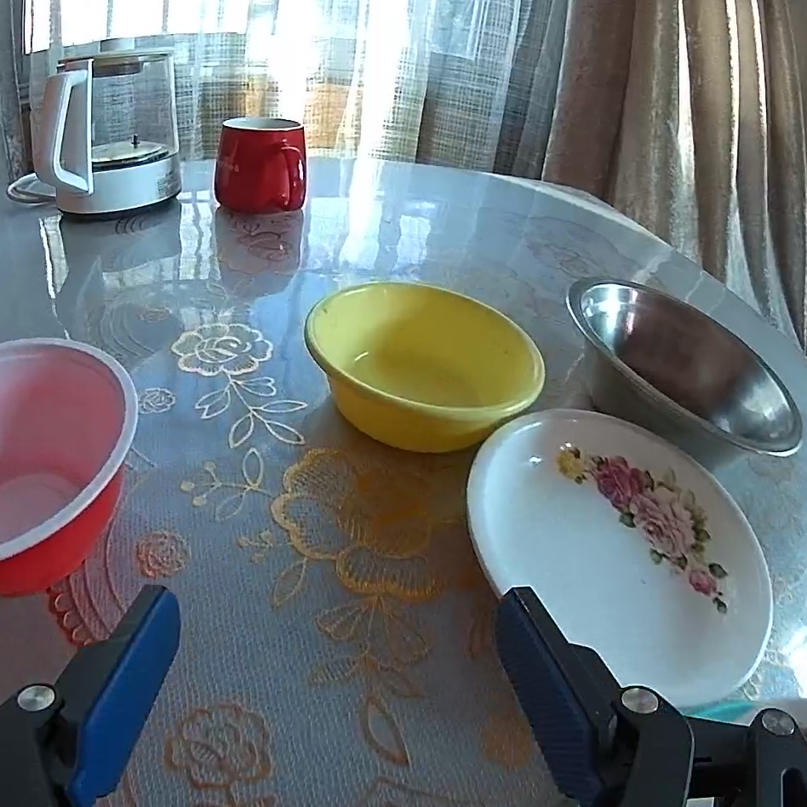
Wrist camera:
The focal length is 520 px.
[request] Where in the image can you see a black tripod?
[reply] I don't see the black tripod anywhere in the frame.
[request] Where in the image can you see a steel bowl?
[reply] [681, 368]
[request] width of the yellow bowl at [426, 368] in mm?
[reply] Approximately 107 mm.
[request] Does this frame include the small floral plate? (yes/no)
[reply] Yes.
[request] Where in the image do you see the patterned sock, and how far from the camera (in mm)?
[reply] I can't spot any patterned sock.
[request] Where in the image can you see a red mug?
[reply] [260, 163]
